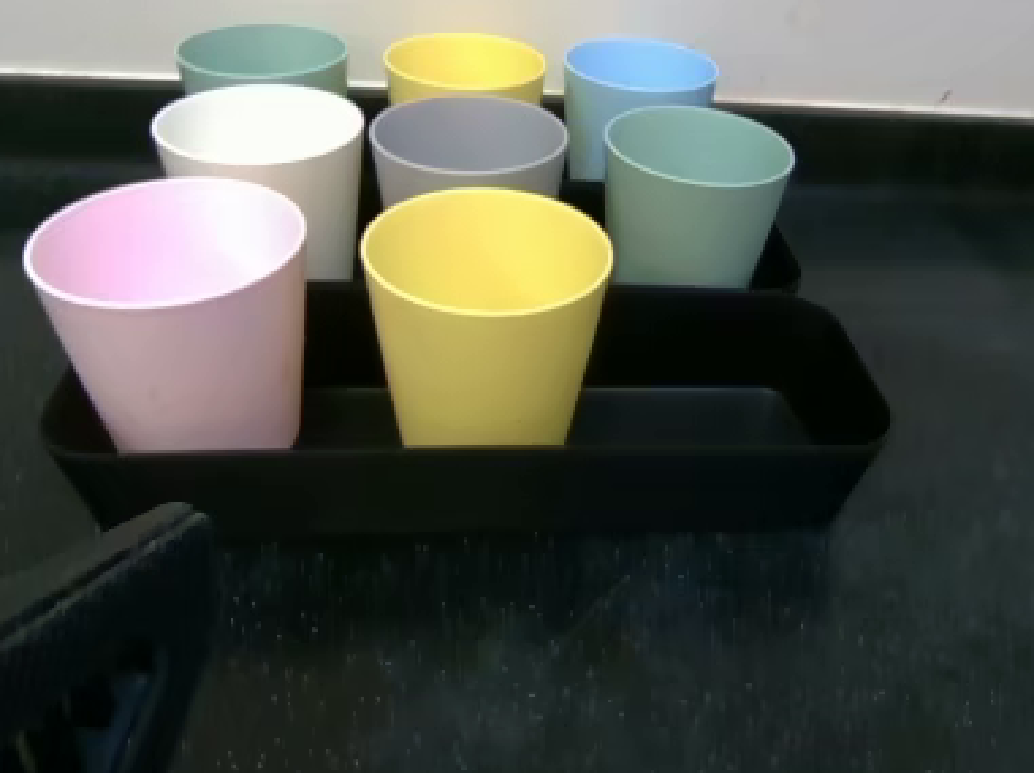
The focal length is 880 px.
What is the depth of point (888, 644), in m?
0.263
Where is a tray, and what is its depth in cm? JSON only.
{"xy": [552, 481], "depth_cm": 27.1}
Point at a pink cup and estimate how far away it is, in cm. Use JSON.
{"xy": [169, 318], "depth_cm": 23.2}
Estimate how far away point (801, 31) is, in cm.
46.9
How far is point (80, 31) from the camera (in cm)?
44.2
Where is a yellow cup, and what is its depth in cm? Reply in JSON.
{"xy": [487, 318], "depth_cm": 24.1}
